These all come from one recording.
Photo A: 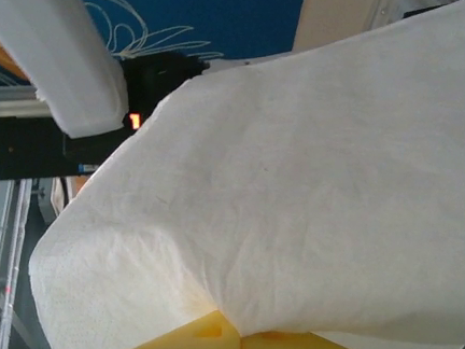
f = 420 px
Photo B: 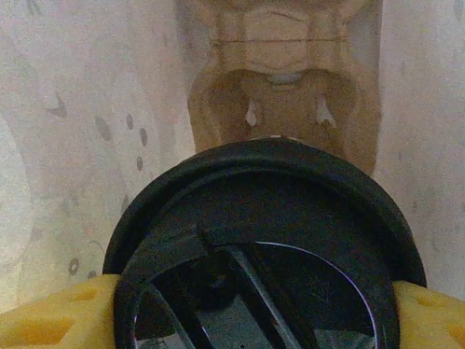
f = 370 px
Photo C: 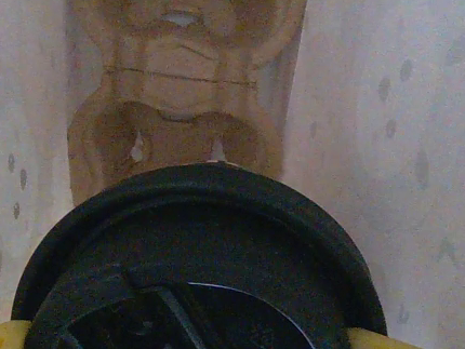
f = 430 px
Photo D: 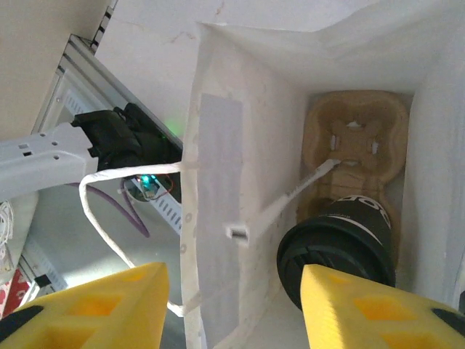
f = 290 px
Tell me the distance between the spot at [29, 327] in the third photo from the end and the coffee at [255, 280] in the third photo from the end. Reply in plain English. Straight-line distance, the spot at [29, 327] in the third photo from the end to the coffee at [255, 280] in the third photo from the end: 4.6 cm.
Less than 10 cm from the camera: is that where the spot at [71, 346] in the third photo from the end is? yep
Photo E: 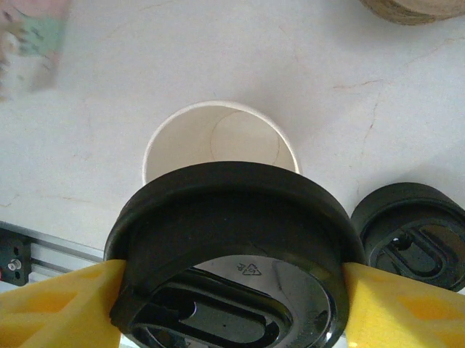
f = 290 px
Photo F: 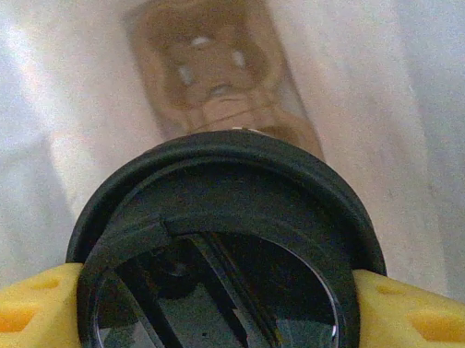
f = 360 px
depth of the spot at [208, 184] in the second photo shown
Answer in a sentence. The distance from the camera to the spot at [208, 184] in the second photo shown is 8.8 cm.
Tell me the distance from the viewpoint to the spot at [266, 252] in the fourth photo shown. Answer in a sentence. Seen from the camera, the spot at [266, 252] in the fourth photo shown lies at a depth of 23.8 cm.
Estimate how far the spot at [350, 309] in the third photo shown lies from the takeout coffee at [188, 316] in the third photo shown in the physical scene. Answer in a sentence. A string stretched from the takeout coffee at [188, 316] in the third photo shown to the spot at [350, 309] in the third photo shown would measure 3.9 cm.
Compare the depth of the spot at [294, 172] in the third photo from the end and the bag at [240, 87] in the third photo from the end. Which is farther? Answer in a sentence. Of the spot at [294, 172] in the third photo from the end and the bag at [240, 87] in the third photo from the end, the one with the larger depth is the spot at [294, 172] in the third photo from the end.
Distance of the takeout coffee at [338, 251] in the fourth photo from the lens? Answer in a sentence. The distance between the lens and the takeout coffee at [338, 251] in the fourth photo is 19.5 cm.
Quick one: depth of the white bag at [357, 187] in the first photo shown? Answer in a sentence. In camera coordinates, the white bag at [357, 187] in the first photo shown has a depth of 9.5 cm.
